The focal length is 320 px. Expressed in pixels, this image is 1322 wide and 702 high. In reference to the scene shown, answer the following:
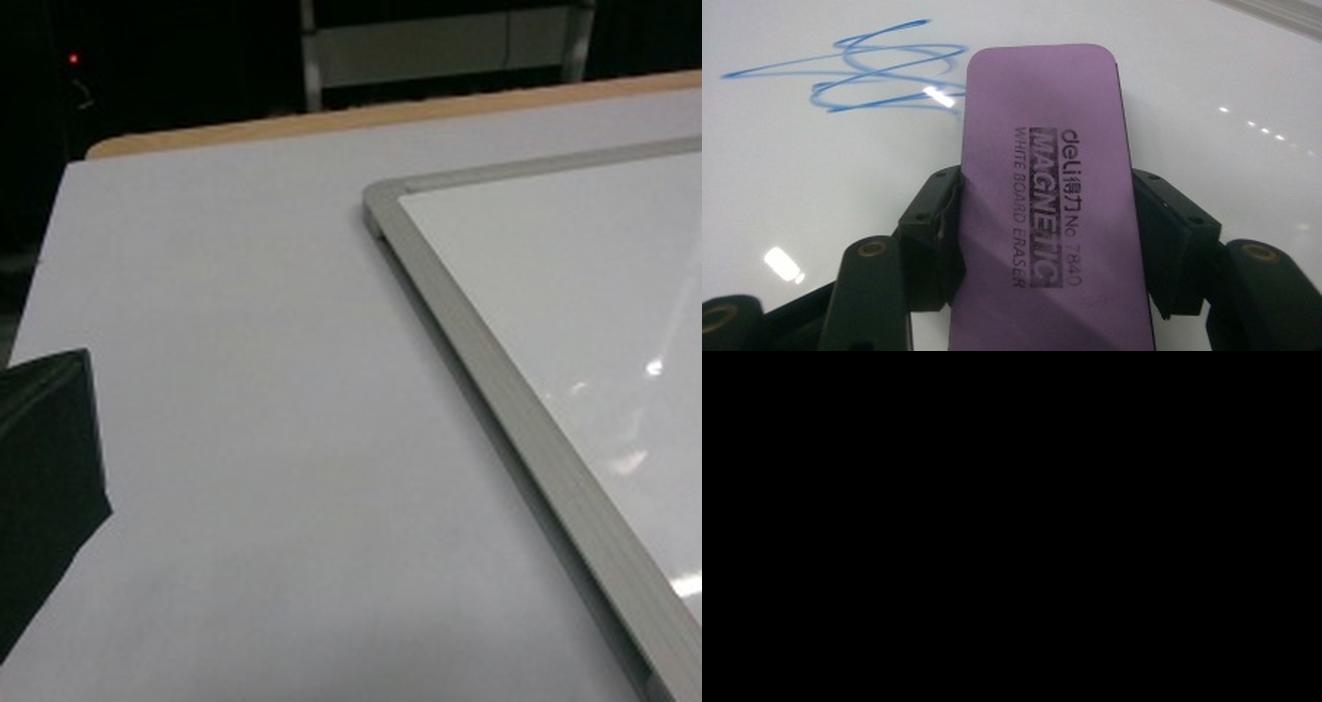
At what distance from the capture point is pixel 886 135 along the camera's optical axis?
0.432 ft

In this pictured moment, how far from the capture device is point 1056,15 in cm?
15.1

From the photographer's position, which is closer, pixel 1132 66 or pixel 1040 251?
pixel 1040 251

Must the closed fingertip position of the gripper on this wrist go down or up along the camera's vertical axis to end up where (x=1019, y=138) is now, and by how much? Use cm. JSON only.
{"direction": "up", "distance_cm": 1.7}

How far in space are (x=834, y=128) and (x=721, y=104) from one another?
0.182 ft

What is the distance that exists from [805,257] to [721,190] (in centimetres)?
4.8

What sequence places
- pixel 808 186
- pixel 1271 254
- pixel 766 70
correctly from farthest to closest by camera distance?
pixel 766 70 → pixel 808 186 → pixel 1271 254

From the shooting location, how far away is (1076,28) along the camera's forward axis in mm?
148

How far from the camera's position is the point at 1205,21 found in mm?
147

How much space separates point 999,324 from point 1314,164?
13.4 cm

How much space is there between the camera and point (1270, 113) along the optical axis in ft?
0.426

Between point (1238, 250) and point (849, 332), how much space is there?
0.071 metres

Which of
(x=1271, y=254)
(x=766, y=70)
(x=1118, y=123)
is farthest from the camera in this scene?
(x=766, y=70)

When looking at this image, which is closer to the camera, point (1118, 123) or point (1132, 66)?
point (1118, 123)

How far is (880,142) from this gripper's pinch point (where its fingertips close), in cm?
6.8

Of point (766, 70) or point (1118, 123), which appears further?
point (766, 70)

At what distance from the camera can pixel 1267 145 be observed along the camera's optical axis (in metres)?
0.125

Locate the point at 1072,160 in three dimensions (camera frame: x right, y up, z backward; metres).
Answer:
(0.017, 0.004, -0.088)

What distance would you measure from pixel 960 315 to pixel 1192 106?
121 mm

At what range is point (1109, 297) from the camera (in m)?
0.076

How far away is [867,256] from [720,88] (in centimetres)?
14.4

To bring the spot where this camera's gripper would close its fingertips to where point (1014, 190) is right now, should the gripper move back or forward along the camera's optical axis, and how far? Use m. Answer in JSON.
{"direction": "back", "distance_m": 0.026}

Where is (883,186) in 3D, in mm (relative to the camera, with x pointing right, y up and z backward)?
(-50, -4, -124)

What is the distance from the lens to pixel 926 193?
0.080 m

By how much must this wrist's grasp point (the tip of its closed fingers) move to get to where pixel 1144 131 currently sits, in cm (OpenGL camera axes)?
(4.5, 2.5, -1.6)

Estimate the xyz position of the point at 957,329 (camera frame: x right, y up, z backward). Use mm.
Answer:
(-13, -38, -78)

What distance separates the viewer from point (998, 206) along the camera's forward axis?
0.086 meters
